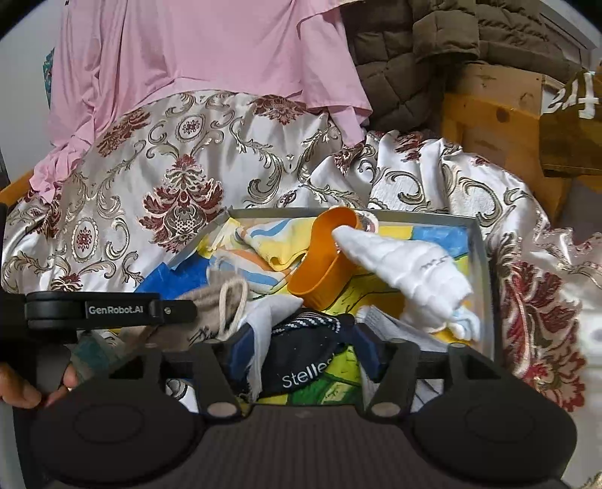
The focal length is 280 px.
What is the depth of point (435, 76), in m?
0.42
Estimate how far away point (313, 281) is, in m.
0.25
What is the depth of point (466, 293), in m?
0.14
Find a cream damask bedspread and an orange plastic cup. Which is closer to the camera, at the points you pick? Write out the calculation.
Cream damask bedspread: pixel (158, 181), depth ≈ 43.6 cm
Orange plastic cup: pixel (324, 263), depth ≈ 25.2 cm
Depths: 25.2 < 43.6
Closer to the camera: orange plastic cup
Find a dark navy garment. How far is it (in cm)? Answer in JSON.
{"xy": [301, 357], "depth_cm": 20.2}
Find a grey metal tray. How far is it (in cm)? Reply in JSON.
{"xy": [480, 263], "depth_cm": 22.6}
